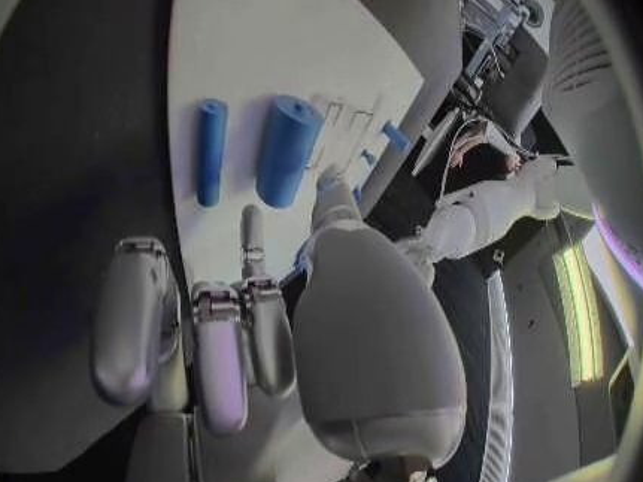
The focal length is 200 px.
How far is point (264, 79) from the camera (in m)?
0.098
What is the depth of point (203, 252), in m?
0.163
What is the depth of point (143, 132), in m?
0.071
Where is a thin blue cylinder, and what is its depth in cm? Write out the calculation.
Pixel: (209, 151)
Endpoints: (206, 206), (214, 101)
Span in the image = √((214 - 206)² + (206 - 101)²) = 105 px
True span ≈ 4.7 cm
Distance = focal length · true span / span in the image = 200 · 4.7 / 105 = 9.0 cm
